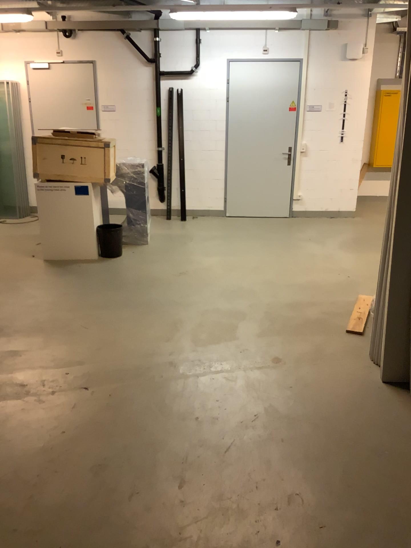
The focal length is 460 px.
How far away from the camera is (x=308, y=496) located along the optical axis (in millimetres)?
2018

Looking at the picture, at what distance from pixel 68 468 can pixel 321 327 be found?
7.09 ft

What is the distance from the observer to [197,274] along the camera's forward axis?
4.77m

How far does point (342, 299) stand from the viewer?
13.6ft

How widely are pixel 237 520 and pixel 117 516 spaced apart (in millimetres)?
503

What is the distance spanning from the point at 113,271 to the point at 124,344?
1.64 meters

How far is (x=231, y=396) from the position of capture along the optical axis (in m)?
2.74

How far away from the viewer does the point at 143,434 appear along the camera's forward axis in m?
2.41

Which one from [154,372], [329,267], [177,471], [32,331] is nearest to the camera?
[177,471]

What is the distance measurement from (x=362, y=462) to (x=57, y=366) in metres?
1.94

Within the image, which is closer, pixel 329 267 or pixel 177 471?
pixel 177 471

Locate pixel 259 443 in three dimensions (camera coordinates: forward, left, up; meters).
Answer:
(2.34, -0.28, -0.89)

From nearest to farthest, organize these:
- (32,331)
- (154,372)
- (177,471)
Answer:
(177,471) < (154,372) < (32,331)

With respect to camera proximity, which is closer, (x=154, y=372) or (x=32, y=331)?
(x=154, y=372)

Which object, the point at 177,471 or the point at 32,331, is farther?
the point at 32,331

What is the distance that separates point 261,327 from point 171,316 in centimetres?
75

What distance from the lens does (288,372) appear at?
9.77ft

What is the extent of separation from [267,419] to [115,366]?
1093 millimetres

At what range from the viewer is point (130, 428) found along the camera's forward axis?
8.05 feet

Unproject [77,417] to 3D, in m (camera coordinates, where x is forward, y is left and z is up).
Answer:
(2.54, 0.71, -0.83)

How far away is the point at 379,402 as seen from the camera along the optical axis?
267cm

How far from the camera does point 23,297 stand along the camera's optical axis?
4156 millimetres

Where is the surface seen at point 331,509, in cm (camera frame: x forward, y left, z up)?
(195, -54, -103)
